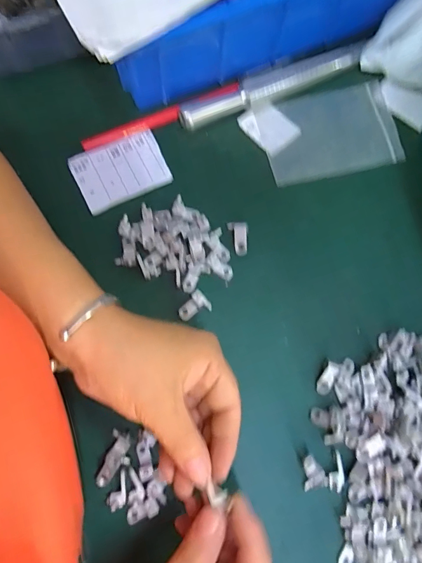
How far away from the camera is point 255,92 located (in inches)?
13.45

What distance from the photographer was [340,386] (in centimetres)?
29.5

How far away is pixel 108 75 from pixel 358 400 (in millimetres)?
354

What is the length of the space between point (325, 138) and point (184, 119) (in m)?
0.13

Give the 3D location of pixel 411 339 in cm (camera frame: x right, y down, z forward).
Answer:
(15.7, 4.5, 30.2)

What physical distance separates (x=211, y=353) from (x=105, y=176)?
0.646ft

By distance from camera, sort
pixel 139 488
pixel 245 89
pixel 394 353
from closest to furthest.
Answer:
pixel 139 488 < pixel 394 353 < pixel 245 89

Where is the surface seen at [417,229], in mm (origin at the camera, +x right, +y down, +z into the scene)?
(180, -46, 336)

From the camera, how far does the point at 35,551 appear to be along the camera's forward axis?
0.18 m

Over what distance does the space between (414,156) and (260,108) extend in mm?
147

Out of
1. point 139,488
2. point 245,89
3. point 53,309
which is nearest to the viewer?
point 53,309

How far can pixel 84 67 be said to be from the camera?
14.28 inches

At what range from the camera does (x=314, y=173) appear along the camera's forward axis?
344mm

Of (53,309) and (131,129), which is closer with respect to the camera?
(53,309)

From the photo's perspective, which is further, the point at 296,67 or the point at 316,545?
the point at 296,67

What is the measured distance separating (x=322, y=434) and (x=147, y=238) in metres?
0.20

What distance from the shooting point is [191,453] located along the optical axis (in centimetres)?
21.7

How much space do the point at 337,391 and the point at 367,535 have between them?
0.315 ft

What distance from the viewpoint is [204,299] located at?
0.30m

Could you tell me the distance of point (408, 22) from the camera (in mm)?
332

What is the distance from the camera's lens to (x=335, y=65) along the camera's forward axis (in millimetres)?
358

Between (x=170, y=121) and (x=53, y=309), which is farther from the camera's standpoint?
(x=170, y=121)

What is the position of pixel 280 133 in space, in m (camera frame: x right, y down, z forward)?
(0.063, -0.134, 0.349)
